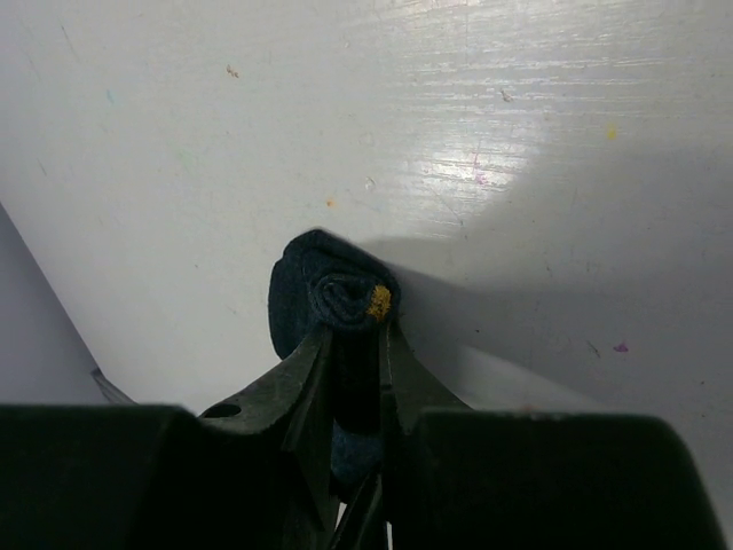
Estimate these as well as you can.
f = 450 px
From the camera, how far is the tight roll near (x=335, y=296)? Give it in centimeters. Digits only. 15
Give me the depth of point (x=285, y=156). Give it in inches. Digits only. 6
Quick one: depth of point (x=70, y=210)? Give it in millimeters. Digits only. 348
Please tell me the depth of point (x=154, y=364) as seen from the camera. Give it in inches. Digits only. 16
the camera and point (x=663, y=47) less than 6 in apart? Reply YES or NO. YES
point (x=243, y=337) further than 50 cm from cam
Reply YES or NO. NO
